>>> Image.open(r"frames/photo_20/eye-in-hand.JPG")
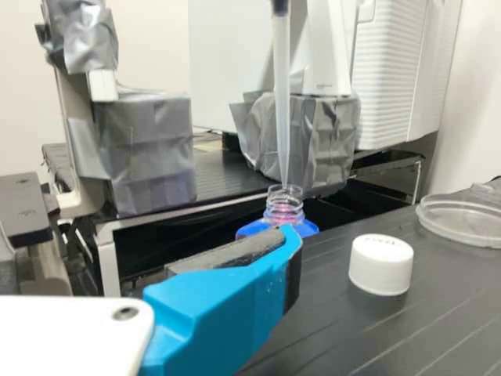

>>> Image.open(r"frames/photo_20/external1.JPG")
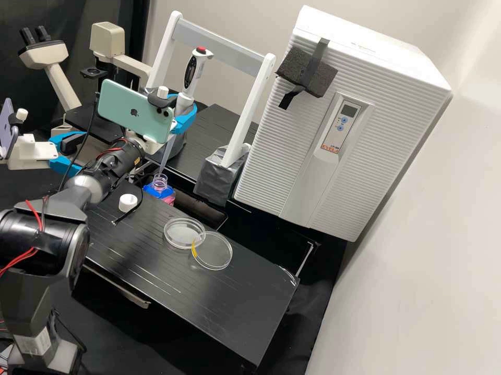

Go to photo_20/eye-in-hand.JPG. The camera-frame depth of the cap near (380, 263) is 0.22 m.
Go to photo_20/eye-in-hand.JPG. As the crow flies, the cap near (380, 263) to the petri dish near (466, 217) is 0.19 m.
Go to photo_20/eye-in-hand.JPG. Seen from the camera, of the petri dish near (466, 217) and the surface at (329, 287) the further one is the petri dish near (466, 217).
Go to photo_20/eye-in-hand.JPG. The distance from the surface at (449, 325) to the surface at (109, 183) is 0.29 m.
